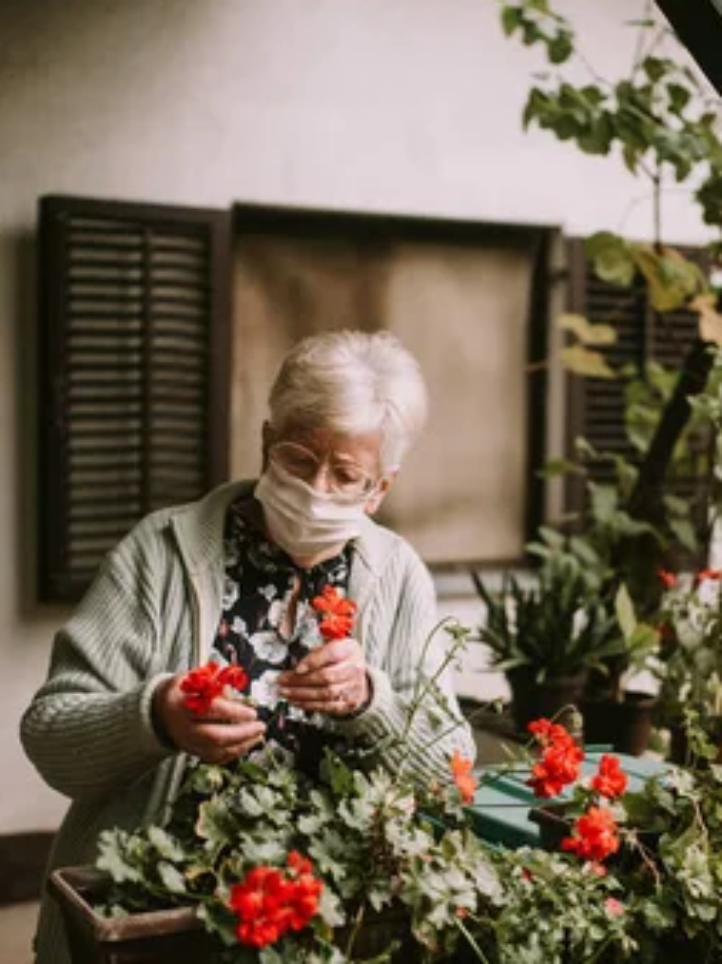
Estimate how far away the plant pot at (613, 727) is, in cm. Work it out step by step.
Endpoints: (582, 715), (655, 715)
True span ≈ 17.6 cm
Apparent span = 655 - 582 = 73 px
Focal length ≈ 1480 px
Depth = focal length × true span / apparent span = 1480 × 17.6 / 73 = 356.8 cm
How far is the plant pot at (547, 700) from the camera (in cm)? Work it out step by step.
Endpoints: (507, 681), (586, 681)
True span ≈ 19.5 cm
Apparent span = 586 - 507 = 79 px
Depth = focal length × true span / apparent span = 1480 × 19.5 / 79 = 365.3 cm
